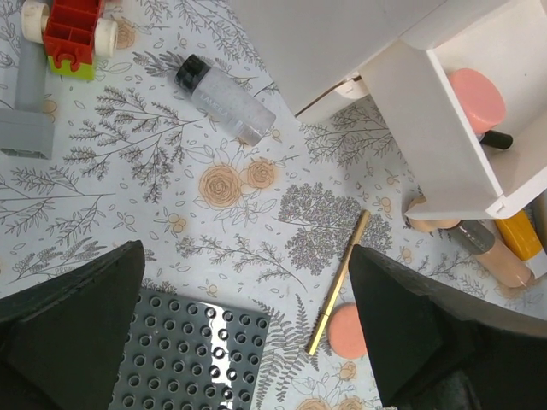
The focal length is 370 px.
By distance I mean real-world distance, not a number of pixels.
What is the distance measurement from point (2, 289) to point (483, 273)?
48.2cm

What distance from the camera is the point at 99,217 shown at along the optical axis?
297 millimetres

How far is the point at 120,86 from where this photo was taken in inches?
12.25

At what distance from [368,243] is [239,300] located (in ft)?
0.483

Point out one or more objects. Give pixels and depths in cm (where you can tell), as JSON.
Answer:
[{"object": "grey studded baseplate", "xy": [191, 358], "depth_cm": 30.6}, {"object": "black-capped clear bottle", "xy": [225, 98]}]

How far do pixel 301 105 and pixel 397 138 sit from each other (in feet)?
0.315

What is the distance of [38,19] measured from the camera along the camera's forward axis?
248 millimetres

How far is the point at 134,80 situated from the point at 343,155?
213mm

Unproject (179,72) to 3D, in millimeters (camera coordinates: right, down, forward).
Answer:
(-78, -111, 303)

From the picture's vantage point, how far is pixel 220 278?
0.328 m

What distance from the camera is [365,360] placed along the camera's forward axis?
37.3 centimetres

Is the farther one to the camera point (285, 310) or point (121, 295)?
point (285, 310)

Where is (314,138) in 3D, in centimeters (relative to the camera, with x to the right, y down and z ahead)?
(4.1, -6.6, 37.4)

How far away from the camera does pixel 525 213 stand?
446 mm

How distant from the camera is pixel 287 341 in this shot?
1.135 ft

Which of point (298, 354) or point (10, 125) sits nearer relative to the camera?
point (10, 125)

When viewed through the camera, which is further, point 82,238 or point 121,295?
point 82,238

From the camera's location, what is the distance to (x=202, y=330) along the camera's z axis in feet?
1.011
